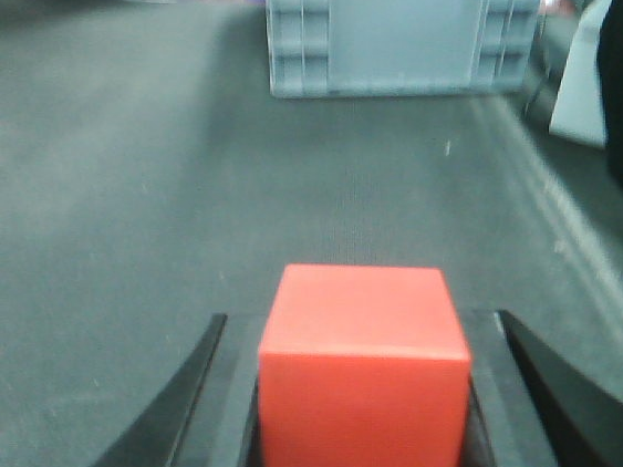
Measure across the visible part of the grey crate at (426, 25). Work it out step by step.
Physical size ~ 37.7 cm
Edge pixels: (267, 25), (536, 25)
Size in the image = 536 - 267 = 269 px
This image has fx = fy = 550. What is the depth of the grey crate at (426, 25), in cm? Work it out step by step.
Depth = focal length * physical size / size in the image = 550 * 37.7 / 269 = 77.1 cm
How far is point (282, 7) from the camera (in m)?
0.73
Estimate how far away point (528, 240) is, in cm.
52.4
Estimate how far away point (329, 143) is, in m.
0.69
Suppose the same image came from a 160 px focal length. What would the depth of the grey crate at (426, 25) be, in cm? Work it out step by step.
Depth = focal length * physical size / size in the image = 160 * 37.7 / 269 = 22.4 cm
